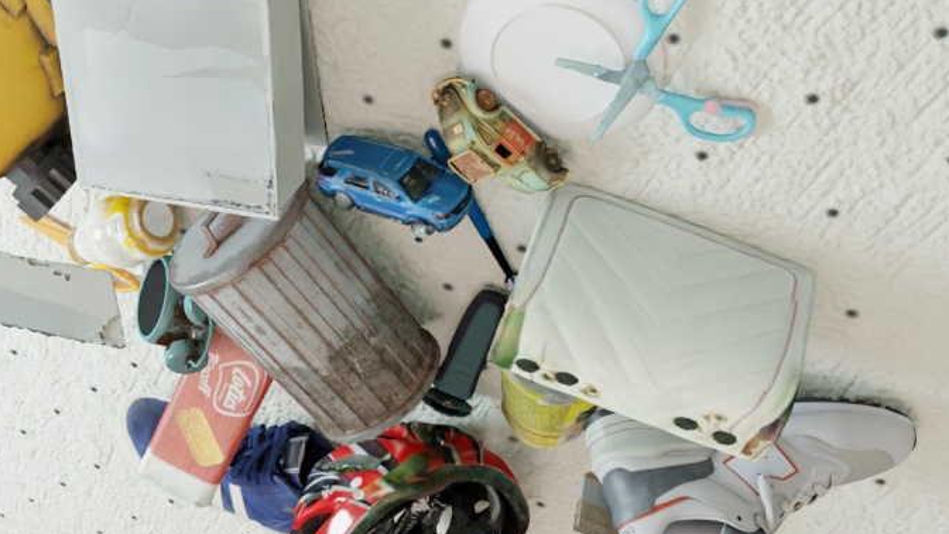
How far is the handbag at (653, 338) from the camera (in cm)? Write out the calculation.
Edge pixels: (520, 267), (803, 367)
True size parallel to the image plane: about 20.8 cm
Size in the image = sqrt((803 - 520)^2 + (367 - 267)^2) = 300 px
Focal length: about 1300 px
Depth = focal length * true size / size in the image = 1300 * 20.8 / 300 = 90.1 cm
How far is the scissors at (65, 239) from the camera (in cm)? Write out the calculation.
Edge pixels: (25, 215), (127, 293)
True size parallel to the image plane: about 11.6 cm
Size in the image = sqrt((127 - 25)^2 + (293 - 215)^2) = 128 px
Depth = focal length * true size / size in the image = 1300 * 11.6 / 128 = 117.8 cm
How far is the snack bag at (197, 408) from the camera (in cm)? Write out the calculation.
Edge pixels: (242, 348), (168, 493)
True size parallel to the image plane: about 14.6 cm
Size in the image = sqrt((242 - 168)^2 + (493 - 348)^2) = 163 px
Depth = focal length * true size / size in the image = 1300 * 14.6 / 163 = 116.4 cm
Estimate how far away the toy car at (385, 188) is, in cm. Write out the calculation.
Edge pixels: (324, 151), (467, 217)
True size parallel to the image plane: about 11.3 cm
Size in the image = sqrt((467 - 324)^2 + (217 - 151)^2) = 157 px
Depth = focal length * true size / size in the image = 1300 * 11.3 / 157 = 93.6 cm
